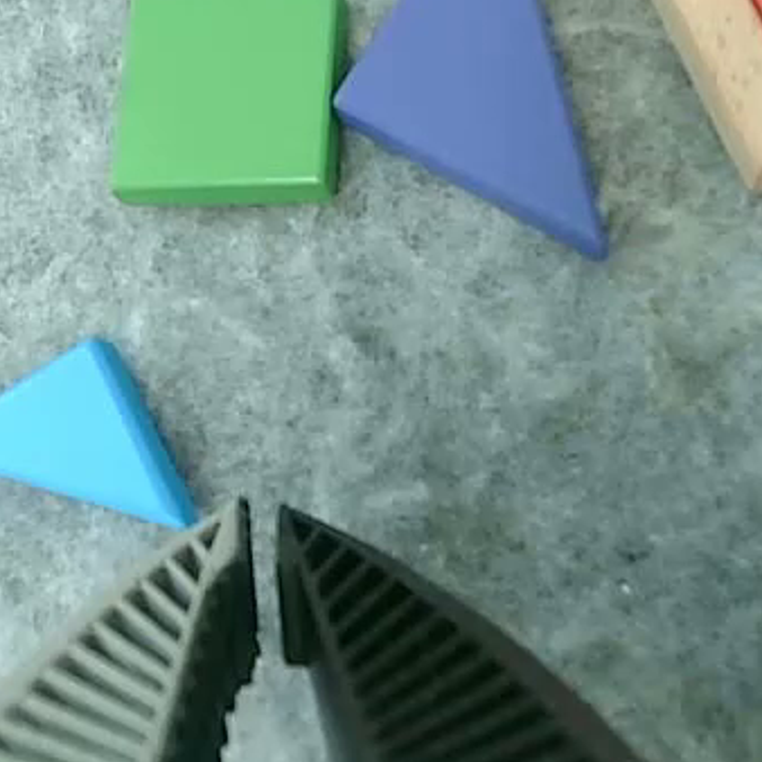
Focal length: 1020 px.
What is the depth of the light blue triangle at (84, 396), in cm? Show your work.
True size ~ 2.6 cm
Opposite edges: (56, 492), (102, 339)
Size in the image = sqrt((102 - 56)**2 + (492 - 339)**2) = 160 px
Depth = focal length * true size / size in the image = 1020 * 2.6 / 160 = 16.6 cm
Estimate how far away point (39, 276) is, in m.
0.183
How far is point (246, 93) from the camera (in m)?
0.170
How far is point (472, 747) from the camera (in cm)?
9.0
